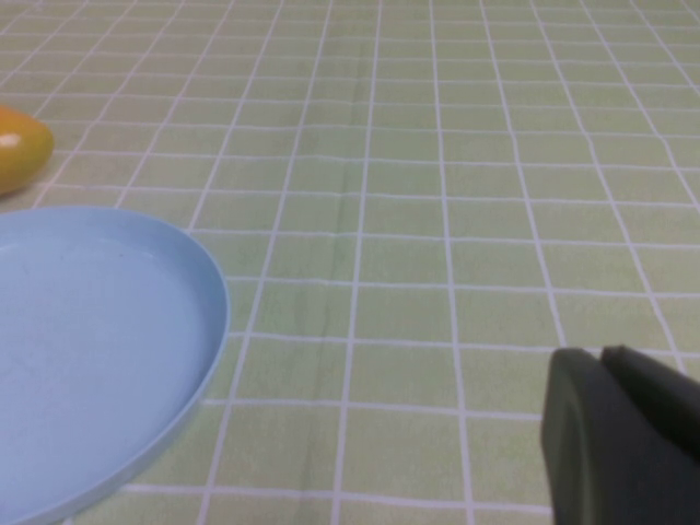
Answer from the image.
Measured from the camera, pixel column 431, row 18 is 656 mm away.
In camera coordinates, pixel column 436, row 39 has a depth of 612 mm.
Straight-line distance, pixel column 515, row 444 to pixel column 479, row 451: 15 mm.
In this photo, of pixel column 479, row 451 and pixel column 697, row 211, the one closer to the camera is pixel column 479, row 451.
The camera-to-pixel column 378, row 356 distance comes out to 308 mm.
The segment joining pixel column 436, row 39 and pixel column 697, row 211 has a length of 306 mm.
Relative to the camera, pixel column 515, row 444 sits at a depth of 270 mm.
